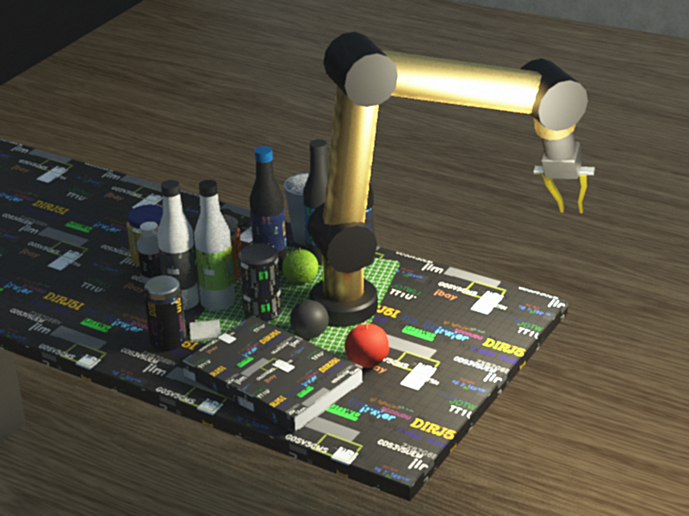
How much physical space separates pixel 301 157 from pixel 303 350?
2.45m

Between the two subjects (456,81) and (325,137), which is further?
(325,137)

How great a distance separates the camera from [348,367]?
2.25 metres

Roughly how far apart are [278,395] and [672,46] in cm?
361.5

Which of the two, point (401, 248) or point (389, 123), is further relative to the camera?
point (389, 123)

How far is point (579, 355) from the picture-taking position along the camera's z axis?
12.154 ft

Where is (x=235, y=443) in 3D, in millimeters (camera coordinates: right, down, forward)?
(-262, 446, 3434)

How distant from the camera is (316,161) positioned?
8.144 feet

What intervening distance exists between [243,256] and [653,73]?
3171 millimetres

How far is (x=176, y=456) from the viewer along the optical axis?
11.148 ft

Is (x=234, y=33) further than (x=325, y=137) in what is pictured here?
Yes

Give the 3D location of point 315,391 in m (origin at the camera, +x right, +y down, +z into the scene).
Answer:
(-0.044, 0.206, 2.202)

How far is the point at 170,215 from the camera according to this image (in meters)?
2.38

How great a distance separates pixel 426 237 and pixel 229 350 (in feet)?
6.53

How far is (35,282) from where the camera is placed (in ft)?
8.37

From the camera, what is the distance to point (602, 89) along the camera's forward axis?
5089 mm

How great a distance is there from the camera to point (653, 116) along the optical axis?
192.47 inches
